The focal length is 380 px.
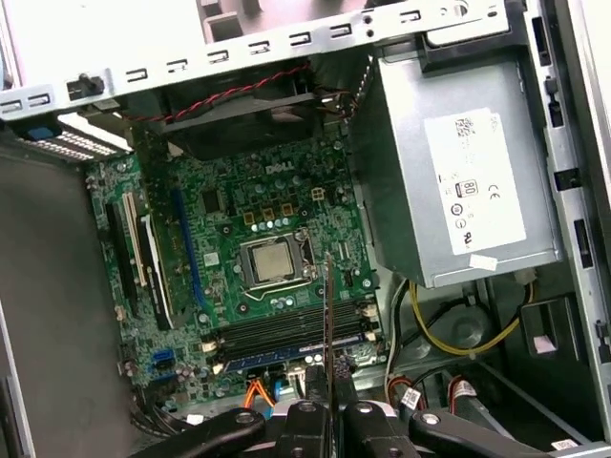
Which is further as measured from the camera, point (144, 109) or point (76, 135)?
point (76, 135)

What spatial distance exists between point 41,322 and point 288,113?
0.743 feet

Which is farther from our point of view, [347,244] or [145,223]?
[347,244]

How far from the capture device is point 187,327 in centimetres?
35.5

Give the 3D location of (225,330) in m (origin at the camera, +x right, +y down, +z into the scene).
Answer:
(-0.074, 0.090, 0.350)

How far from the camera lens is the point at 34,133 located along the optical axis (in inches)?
8.92

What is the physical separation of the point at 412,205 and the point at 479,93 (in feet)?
0.243

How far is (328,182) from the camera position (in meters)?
0.355

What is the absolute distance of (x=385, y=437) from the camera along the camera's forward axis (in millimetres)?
96

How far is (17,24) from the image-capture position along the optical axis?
365mm

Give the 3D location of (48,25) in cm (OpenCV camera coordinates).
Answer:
(-25.2, -20.3, 36.5)

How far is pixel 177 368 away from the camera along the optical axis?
0.351 metres

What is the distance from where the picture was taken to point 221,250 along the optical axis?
355mm

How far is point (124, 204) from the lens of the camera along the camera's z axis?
1.114 feet

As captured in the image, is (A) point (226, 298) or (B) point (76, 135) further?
(A) point (226, 298)

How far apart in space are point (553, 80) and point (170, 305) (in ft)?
0.932

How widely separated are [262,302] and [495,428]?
209 millimetres
